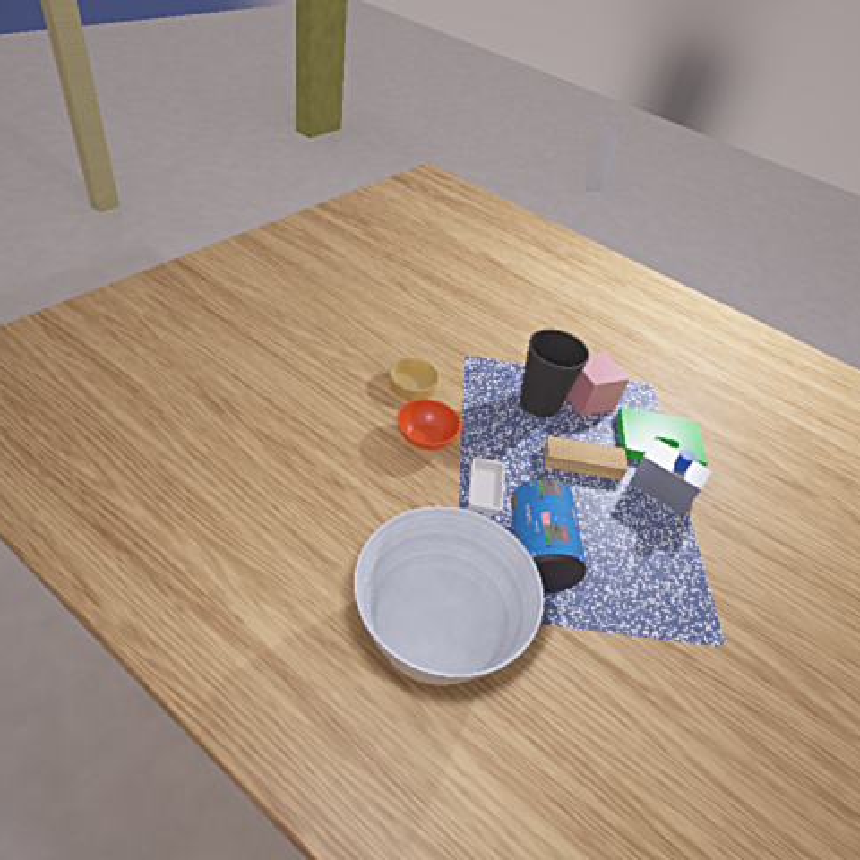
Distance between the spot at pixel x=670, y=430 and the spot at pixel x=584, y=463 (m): 0.165
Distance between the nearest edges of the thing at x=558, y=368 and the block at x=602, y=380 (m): 0.011
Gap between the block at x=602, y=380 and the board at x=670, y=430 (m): 0.010
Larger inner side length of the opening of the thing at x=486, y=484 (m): 0.072
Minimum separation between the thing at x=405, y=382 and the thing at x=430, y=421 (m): 0.027
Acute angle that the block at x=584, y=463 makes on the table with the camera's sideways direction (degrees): 6
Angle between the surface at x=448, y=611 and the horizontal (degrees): 0
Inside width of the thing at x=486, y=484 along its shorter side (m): 0.035
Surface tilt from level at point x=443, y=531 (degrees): 72
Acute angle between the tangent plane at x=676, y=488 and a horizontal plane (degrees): 89
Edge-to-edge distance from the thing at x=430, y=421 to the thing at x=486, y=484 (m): 0.035
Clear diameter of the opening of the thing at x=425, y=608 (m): 0.177
